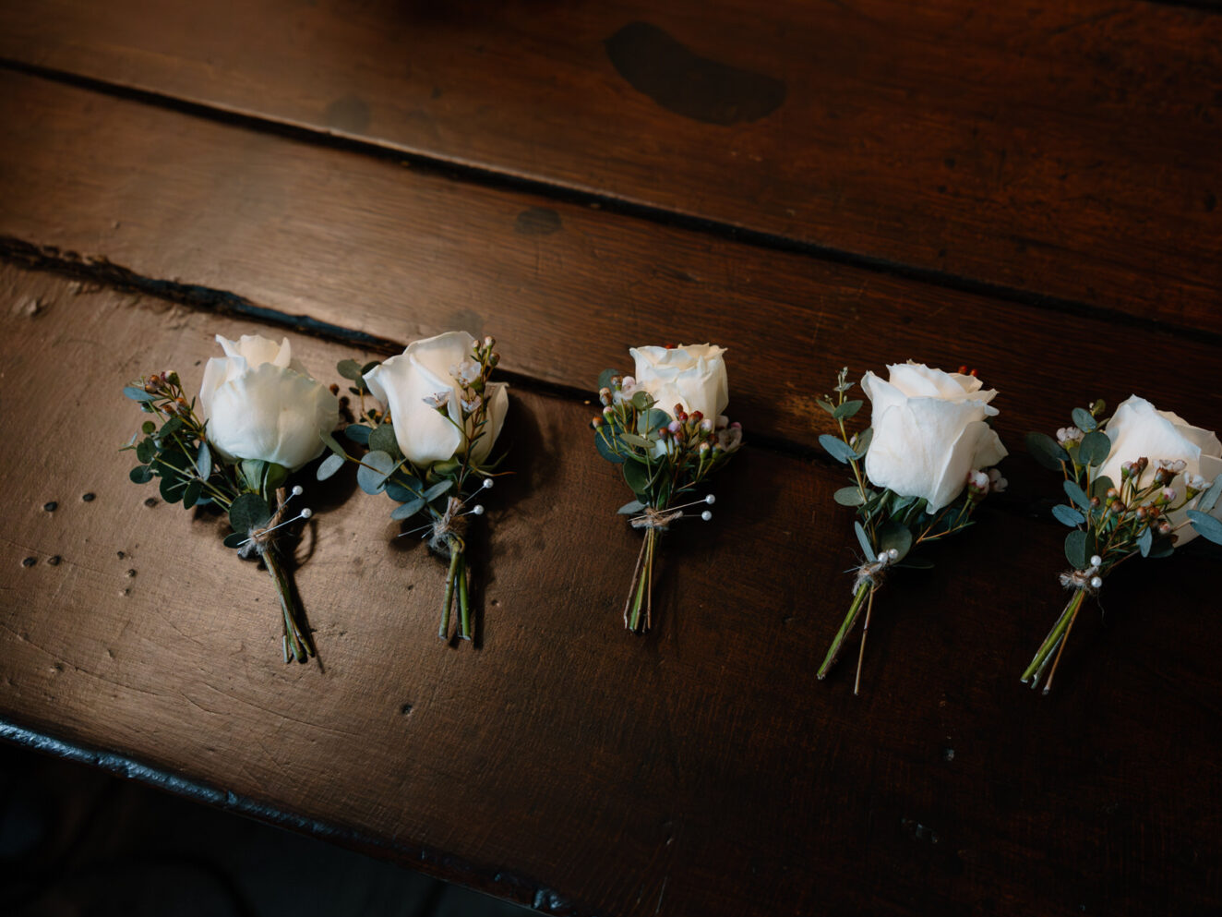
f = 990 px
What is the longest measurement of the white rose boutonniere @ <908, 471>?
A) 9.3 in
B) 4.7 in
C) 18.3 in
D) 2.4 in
B

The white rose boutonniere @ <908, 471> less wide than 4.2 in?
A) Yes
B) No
A

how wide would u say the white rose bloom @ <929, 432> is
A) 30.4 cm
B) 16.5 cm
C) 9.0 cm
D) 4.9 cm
D

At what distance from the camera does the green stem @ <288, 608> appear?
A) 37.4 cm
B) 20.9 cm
A

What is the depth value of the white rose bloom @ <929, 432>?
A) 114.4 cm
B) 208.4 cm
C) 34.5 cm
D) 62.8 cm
C

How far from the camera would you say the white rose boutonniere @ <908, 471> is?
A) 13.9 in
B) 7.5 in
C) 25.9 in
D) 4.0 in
A

